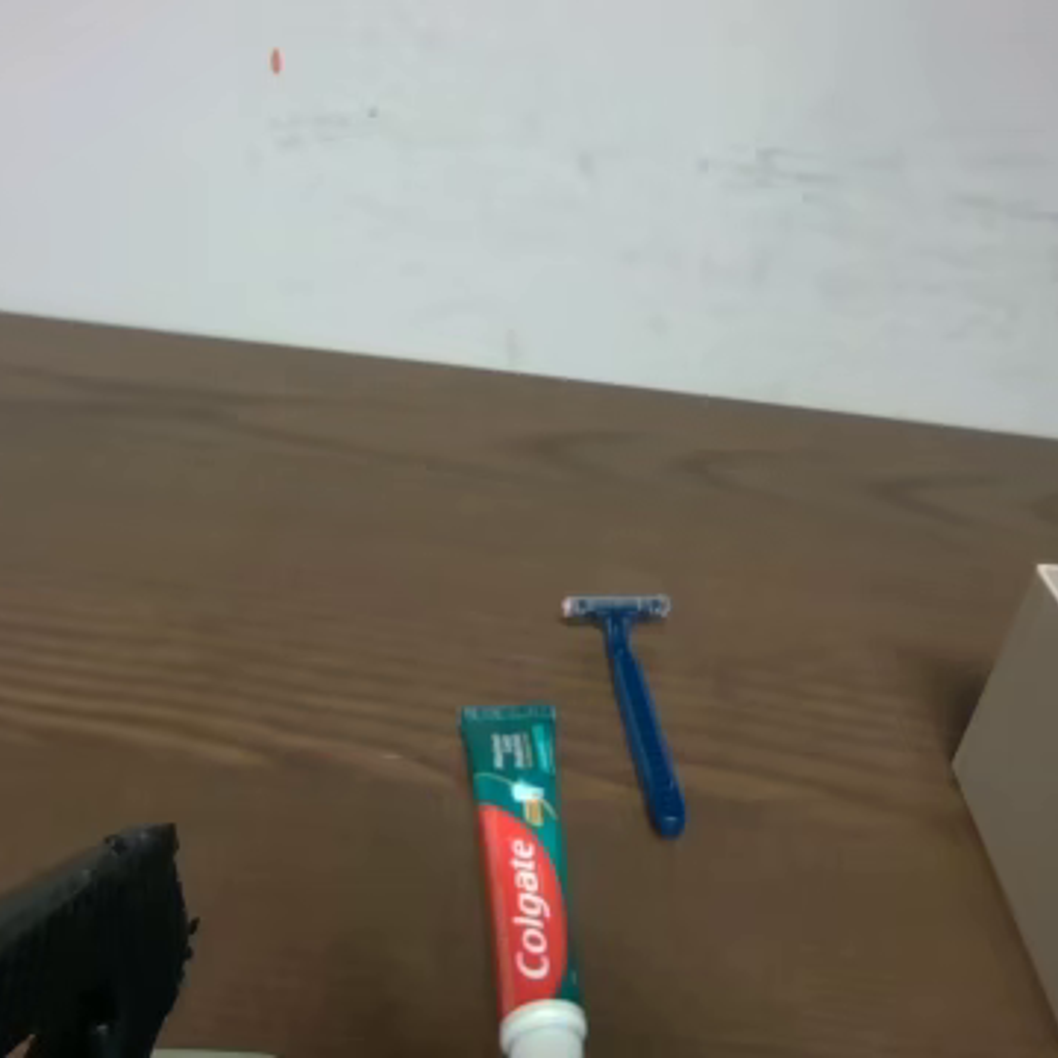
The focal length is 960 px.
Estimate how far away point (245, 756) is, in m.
0.32
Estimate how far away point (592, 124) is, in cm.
53.7
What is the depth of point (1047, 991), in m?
0.28
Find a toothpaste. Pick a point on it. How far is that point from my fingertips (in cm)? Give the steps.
Where the fingertips would meet: at (612, 869), depth ≈ 9.5 cm
Toothpaste: at (506, 730), depth ≈ 32.7 cm
Forward = object depth - fingertip depth = 32.7 - 9.5 = 23.2 cm
Right of the fingertips ≈ -3.8 cm
Down from the fingertips ≈ 3.4 cm
Total distance = √(forward² + right² + down²) = √(23.2² + (-3.8)² + 3.4²) = 23.8 cm
